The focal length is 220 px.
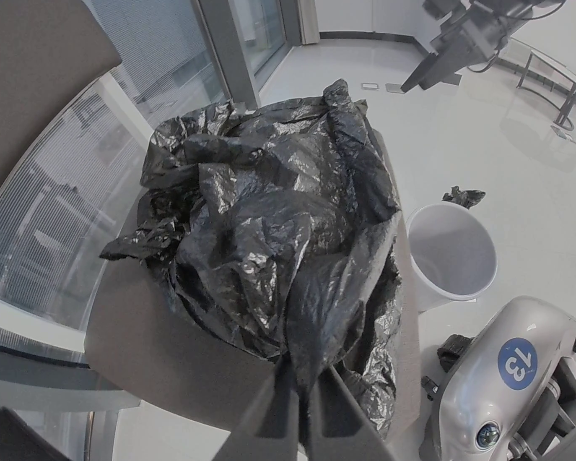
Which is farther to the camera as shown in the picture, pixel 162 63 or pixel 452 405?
pixel 162 63

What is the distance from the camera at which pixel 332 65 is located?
149.9cm

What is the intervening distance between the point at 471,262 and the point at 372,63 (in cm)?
179.5

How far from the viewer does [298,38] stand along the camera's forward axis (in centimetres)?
187.3

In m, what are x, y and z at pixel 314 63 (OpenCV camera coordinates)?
(0.211, -1.418, 1.568)

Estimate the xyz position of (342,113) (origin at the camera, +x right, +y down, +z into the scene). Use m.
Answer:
(0.051, -0.113, 0.191)

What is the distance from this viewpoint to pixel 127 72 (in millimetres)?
549

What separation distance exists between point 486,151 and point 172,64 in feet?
4.967

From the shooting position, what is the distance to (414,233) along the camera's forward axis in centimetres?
48.0

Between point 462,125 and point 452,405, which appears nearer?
point 452,405

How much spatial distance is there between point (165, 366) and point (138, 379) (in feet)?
0.132

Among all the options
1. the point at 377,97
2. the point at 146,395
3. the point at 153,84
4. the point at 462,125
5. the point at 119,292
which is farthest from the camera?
the point at 377,97

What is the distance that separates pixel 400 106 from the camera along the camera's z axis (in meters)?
1.061

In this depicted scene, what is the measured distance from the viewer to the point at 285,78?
144.8cm

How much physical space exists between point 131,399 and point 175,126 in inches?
29.65

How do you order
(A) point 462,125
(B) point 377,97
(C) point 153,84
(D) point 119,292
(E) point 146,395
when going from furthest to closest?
(B) point 377,97
(A) point 462,125
(C) point 153,84
(D) point 119,292
(E) point 146,395

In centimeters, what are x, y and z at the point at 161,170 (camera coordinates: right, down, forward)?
(-11.5, -5.5, 17.9)

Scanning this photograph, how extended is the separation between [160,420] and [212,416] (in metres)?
0.612

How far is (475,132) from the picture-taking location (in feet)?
2.895

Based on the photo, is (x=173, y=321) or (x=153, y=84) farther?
(x=153, y=84)

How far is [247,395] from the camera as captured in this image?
141 mm

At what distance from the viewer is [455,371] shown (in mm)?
283

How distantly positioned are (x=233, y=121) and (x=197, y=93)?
0.964m
